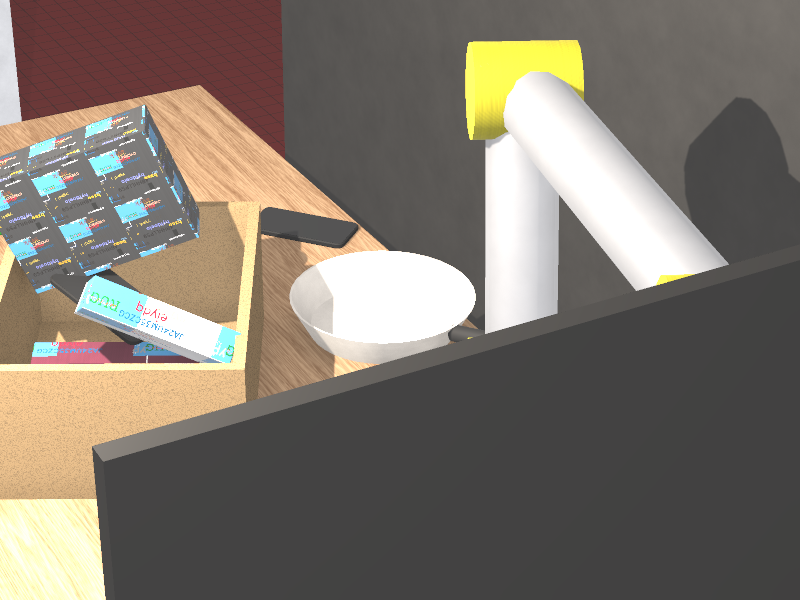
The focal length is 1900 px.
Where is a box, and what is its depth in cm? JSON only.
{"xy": [156, 322], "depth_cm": 209.1}
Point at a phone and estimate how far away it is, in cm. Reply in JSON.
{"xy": [306, 227], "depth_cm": 268.4}
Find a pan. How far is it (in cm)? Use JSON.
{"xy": [383, 305], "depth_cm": 250.4}
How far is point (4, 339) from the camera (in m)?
2.199
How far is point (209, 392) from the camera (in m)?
2.065
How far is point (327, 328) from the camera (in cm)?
245.2
